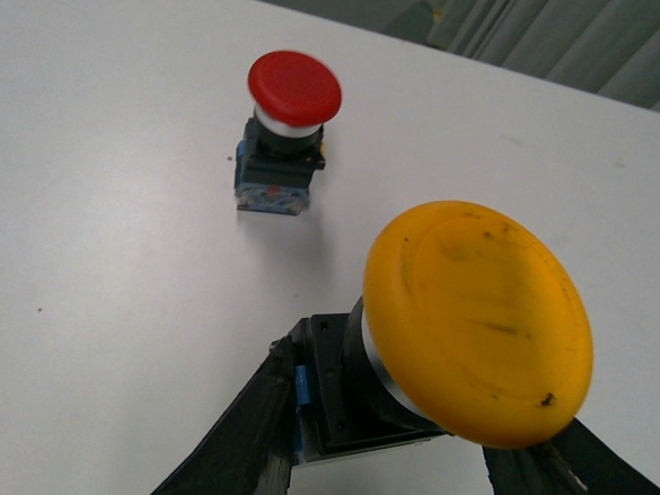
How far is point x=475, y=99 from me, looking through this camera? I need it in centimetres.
Around 32.3 cm.
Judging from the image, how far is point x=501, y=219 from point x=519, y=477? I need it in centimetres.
Around 4.5 cm.
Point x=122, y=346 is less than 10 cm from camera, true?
No.
